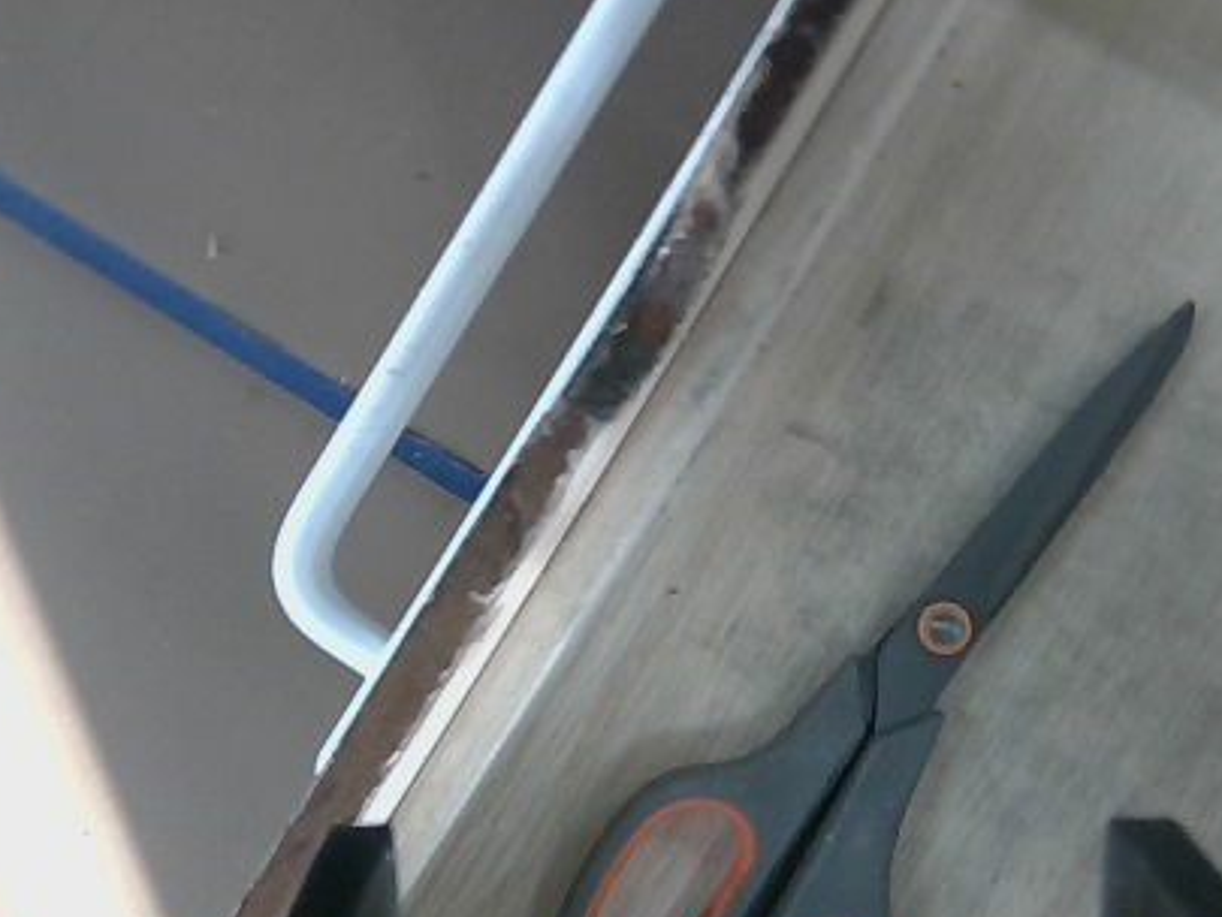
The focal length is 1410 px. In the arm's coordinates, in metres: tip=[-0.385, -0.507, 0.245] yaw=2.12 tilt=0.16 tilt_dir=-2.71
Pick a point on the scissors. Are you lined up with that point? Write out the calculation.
Scissors: at (737, 876)
Spot straight below the gripper: (711, 677)
Offset right in the image ≈ 0.003 m
Offset up in the image ≈ -0.038 m
Image right, in the arm's axes = (cos(yaw), sin(yaw)) = (cos(2.12), sin(2.12)) = (-0.522, 0.853)
Image up, in the arm's axes = (-sin(yaw), cos(yaw)) = (-0.853, -0.522)
Move = offset right × image right + offset up × image up = 0.003 × (-0.522, 0.853) + (-0.038) × (-0.853, -0.522) = (0.031, 0.022) m
Target = tip + move = (-0.385, -0.507) + (0.031, 0.022) = (-0.354, -0.485) m
Length of the move = √(0.031² + 0.022²) = 0.038 m
Lined up (within 0.02 m)? 0.038 ≥ 0.02, so no
